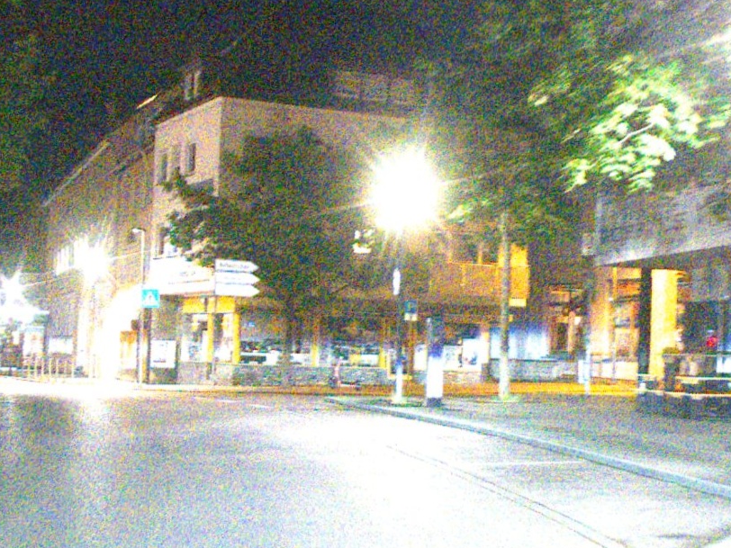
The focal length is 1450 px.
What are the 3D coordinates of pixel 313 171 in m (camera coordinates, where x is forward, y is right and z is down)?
(50.29, -1.74, -3.35)

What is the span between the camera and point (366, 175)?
49.9m

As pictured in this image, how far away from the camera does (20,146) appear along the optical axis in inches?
1144

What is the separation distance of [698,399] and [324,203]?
2133cm

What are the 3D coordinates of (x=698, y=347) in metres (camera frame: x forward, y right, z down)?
(30.42, 7.05, 1.49)

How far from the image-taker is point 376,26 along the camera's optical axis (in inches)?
2279

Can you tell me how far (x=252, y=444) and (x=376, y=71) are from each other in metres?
34.7

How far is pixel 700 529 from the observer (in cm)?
1159

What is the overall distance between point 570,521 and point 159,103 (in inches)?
2308

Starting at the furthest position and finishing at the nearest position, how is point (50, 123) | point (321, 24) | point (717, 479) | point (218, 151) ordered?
point (321, 24) → point (218, 151) → point (50, 123) → point (717, 479)

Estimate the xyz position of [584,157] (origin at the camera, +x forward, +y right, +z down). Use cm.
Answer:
(1623, 246, -124)

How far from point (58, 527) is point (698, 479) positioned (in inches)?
255

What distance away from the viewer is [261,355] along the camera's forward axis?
5296 centimetres

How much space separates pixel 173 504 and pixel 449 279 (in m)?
40.3

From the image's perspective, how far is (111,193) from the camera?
237ft

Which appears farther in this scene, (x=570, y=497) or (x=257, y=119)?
(x=257, y=119)

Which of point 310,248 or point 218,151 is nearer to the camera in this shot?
point 310,248

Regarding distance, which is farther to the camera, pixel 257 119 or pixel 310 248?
pixel 257 119

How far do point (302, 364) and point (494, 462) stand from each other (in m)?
35.7

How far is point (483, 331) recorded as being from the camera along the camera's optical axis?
56.6 metres

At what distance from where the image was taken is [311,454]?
63.1ft

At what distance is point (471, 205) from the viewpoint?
3198cm

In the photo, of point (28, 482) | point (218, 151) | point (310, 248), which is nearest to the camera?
point (28, 482)
